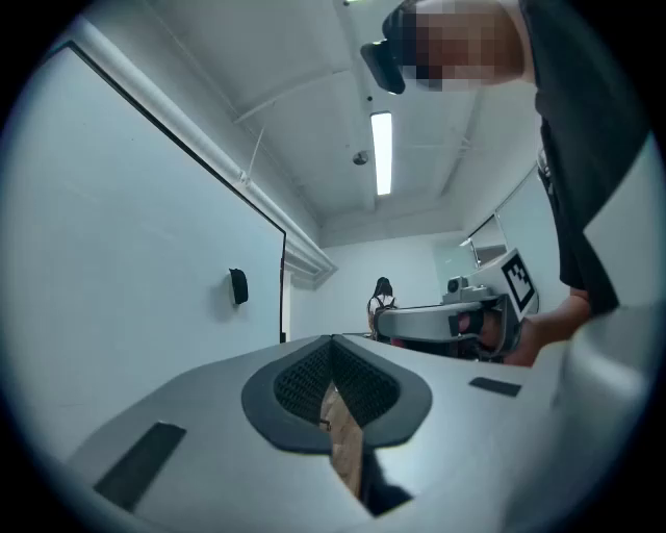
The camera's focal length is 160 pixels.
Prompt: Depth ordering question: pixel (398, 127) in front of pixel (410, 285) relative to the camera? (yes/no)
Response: yes

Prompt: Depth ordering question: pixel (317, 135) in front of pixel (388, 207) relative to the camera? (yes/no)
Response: yes

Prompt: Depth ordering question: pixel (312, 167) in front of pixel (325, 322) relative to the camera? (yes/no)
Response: yes

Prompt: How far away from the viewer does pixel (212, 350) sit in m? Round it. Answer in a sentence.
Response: The distance from the camera to pixel (212, 350) is 0.4 m.

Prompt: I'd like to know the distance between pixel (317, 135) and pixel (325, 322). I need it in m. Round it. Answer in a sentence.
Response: Measured in 3D, the distance from pixel (317, 135) to pixel (325, 322) is 3.1 m.

